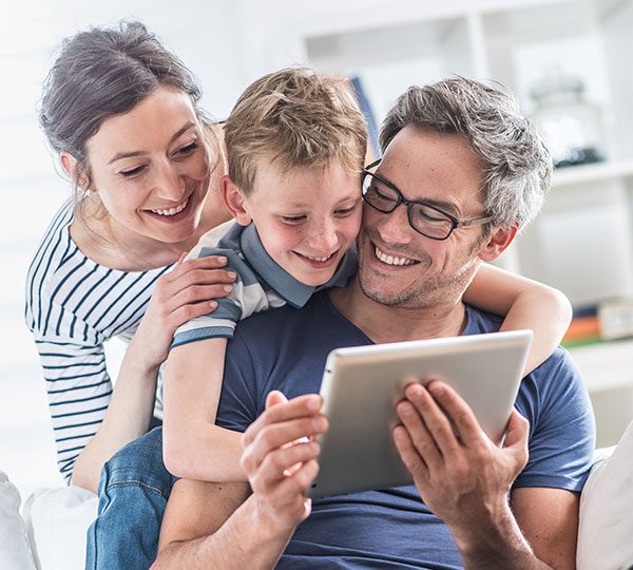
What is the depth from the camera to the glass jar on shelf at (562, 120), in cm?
368.6
